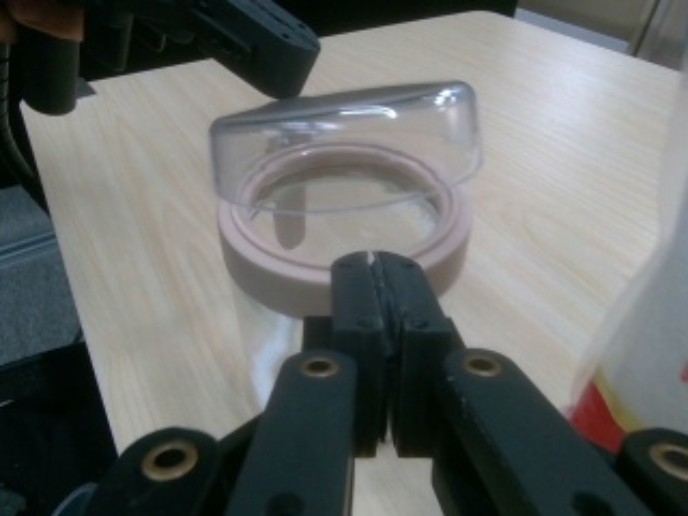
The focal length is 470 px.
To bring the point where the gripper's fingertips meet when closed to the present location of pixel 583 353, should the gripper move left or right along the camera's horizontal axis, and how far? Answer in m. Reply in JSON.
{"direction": "right", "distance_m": 0.103}

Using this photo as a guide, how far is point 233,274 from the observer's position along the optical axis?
139 mm

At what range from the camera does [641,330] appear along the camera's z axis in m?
0.11

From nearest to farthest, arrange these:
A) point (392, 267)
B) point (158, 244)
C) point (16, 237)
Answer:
point (392, 267), point (158, 244), point (16, 237)

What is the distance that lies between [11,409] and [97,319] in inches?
7.45

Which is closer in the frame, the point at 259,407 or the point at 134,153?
the point at 259,407

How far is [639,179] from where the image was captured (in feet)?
1.05

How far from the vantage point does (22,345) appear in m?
0.90

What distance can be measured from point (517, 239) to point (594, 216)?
2.22 inches

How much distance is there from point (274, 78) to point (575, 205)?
21.2 centimetres

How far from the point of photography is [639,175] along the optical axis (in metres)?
0.32

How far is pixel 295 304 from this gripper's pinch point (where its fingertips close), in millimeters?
21

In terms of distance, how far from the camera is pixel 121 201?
0.29 meters

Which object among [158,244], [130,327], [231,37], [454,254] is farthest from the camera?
[158,244]

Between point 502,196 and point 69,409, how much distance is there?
0.33m

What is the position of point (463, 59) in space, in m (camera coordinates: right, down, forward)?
(0.126, -0.210, 0.496)

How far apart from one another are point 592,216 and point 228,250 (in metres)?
0.24

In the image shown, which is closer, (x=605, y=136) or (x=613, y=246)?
(x=613, y=246)

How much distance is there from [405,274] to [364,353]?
2.3 cm

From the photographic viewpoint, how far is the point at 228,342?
8.49 inches

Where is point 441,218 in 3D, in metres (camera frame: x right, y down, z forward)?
(0.030, -0.012, 0.144)

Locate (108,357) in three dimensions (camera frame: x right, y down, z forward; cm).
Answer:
(-10.7, 4.5, 20.8)

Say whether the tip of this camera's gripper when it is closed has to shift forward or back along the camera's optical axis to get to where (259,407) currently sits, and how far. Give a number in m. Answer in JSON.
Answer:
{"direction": "forward", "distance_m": 0.080}

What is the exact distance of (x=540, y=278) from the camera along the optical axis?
0.25 metres

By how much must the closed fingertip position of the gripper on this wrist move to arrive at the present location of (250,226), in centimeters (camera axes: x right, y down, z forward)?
(-3.2, -1.6, 2.2)

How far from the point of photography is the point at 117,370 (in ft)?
0.67
